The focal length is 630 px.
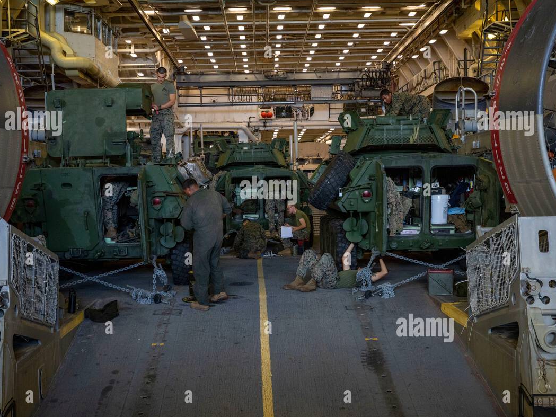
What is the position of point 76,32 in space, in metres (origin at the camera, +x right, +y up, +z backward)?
(-5.45, 4.75, -16.88)

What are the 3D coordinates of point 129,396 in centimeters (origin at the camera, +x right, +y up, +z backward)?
(-121, -153, -506)

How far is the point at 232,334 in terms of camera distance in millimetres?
6196

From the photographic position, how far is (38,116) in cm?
921

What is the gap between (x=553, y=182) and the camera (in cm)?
522

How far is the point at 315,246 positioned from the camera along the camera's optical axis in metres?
13.4

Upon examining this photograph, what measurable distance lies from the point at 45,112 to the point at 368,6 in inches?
456

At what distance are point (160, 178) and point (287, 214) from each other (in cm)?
534

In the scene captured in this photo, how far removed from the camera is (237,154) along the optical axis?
14.7m

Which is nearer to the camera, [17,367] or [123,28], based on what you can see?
[17,367]

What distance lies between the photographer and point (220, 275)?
7.44 m

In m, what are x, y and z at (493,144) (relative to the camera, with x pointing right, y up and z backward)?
(2.00, 0.59, -5.85)

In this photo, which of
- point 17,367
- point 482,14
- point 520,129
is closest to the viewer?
point 17,367

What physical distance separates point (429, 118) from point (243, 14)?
10940 millimetres

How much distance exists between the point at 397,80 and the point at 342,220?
67.1 feet

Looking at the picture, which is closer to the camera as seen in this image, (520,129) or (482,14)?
(520,129)

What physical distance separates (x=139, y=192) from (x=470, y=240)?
14.2ft

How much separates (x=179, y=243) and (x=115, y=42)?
13.4m

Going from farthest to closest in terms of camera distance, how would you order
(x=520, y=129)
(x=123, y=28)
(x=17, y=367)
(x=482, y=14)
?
(x=123, y=28) → (x=482, y=14) → (x=520, y=129) → (x=17, y=367)

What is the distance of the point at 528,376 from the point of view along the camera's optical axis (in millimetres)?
4377

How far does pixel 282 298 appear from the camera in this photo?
24.3 feet

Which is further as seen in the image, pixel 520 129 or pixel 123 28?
pixel 123 28

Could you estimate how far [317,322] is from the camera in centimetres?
648
